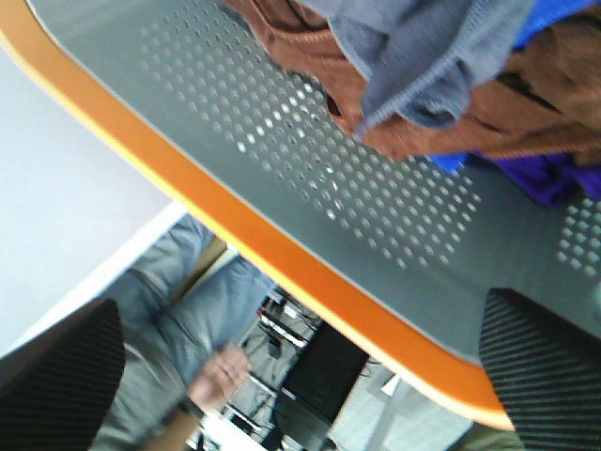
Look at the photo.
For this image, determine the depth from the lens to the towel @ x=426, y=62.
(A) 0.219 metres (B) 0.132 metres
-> A
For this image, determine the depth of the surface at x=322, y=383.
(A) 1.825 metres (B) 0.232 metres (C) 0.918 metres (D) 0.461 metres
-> A
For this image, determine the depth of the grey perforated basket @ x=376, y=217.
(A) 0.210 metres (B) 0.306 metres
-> B
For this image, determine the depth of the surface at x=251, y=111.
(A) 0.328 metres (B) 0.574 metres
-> A
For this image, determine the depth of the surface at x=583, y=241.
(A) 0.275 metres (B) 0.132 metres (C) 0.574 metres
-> A
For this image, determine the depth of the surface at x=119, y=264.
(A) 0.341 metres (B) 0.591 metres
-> A
